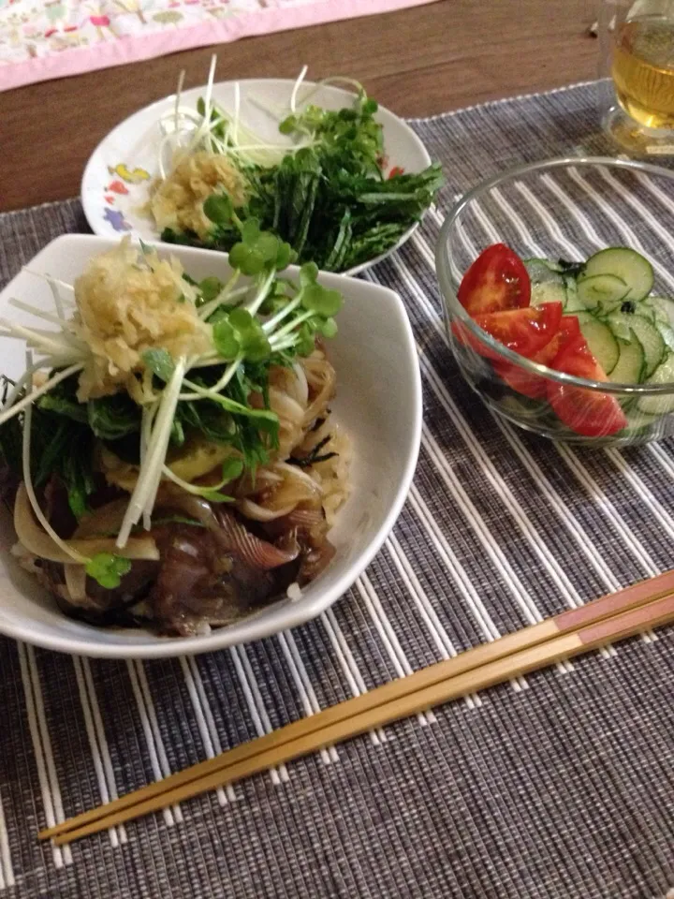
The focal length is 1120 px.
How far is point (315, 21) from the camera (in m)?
0.780
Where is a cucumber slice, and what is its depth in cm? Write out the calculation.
Pixel: (623, 270)
Endpoints: (591, 256), (652, 283)
Apparent size = √((652 − 591)² + (283 − 256)²) = 67 px
Actual size ≈ 3.2 cm
Distance from the camera = focal length × actual size ÷ apparent size = 1120 × 3.2 ÷ 67 = 53.5 cm
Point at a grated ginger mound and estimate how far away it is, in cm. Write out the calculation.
Pixel: (133, 320)
Endpoints: (110, 393), (152, 253)
Apparent size = √((152 − 110)² + (393 − 253)²) = 146 px
Actual size ≈ 5.2 cm
Distance from the camera = focal length × actual size ÷ apparent size = 1120 × 5.2 ÷ 146 = 39.9 cm
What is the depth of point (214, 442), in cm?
41.0
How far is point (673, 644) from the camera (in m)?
0.443
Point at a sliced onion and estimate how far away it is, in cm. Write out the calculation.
Pixel: (78, 545)
Endpoints: (14, 524), (156, 558)
Apparent size = √((156 − 14)² + (558 − 524)²) = 146 px
Actual size ≈ 5.4 cm
Distance from the camera = focal length × actual size ÷ apparent size = 1120 × 5.4 ÷ 146 = 41.4 cm
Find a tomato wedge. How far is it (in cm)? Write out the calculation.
Pixel: (583, 399)
Endpoints: (564, 346), (602, 436)
Apparent size = √((602 − 564)² + (436 − 346)²) = 98 px
Actual size ≈ 4.2 cm
Distance from the camera = focal length × actual size ÷ apparent size = 1120 × 4.2 ÷ 98 = 48.0 cm
